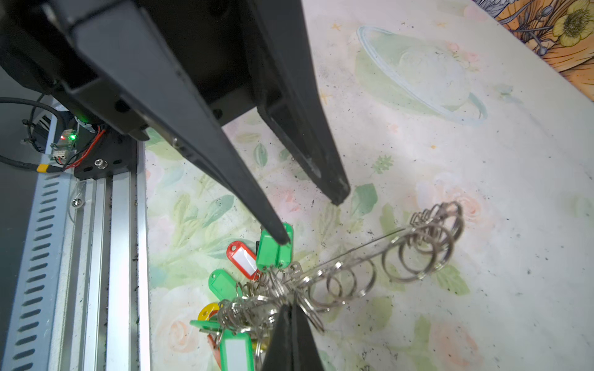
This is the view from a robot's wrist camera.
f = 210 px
gripper approach distance the bunched keys at [244, 260] (mm): 109
the bunched keys at [244, 260] left-right relation to gripper: left
